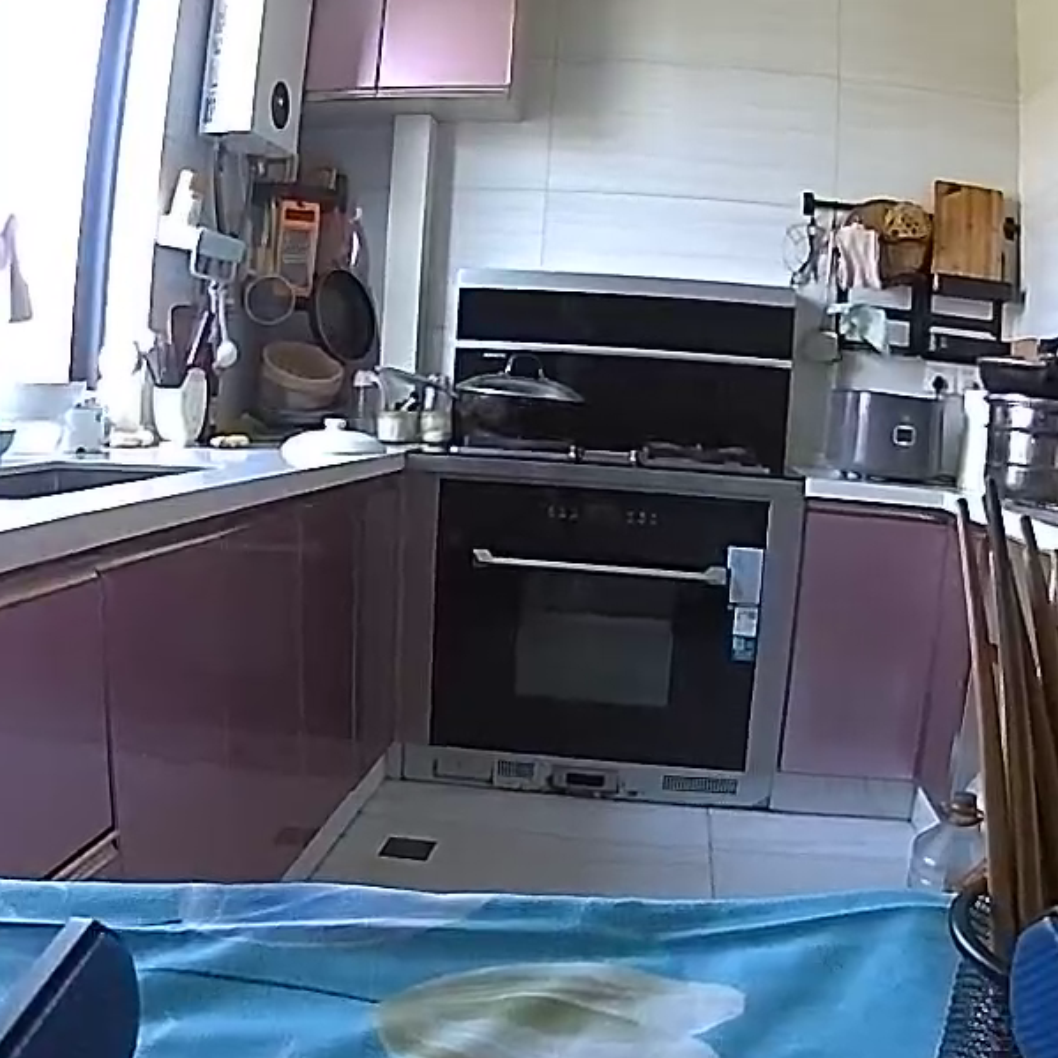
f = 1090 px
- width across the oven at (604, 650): 0.8 m
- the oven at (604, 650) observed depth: 2.5 m
